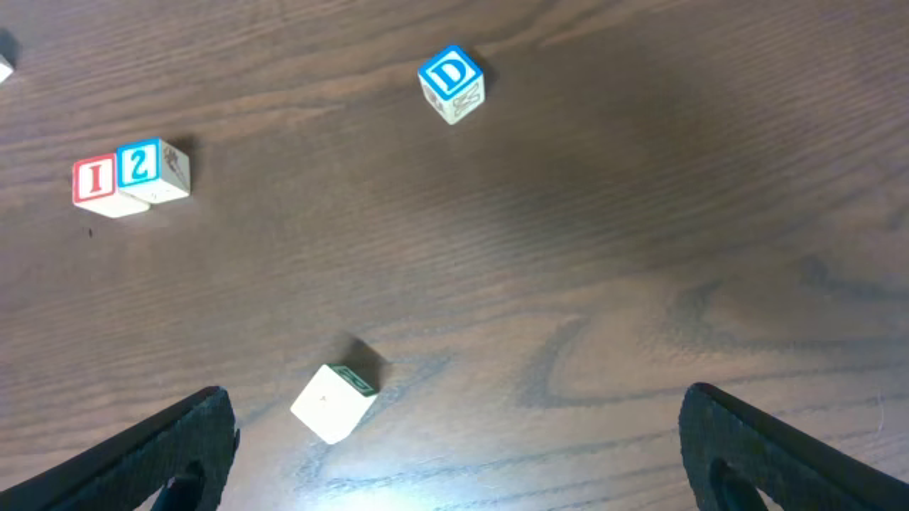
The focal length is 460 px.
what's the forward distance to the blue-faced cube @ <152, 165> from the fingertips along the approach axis 0.211 metres.
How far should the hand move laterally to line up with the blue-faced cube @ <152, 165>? Left by 0.188 metres.
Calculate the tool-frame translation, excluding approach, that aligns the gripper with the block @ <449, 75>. Left by 0.002 metres, up by 0.053 metres.
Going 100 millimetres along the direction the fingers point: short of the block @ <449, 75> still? Yes.
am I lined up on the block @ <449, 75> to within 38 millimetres No.
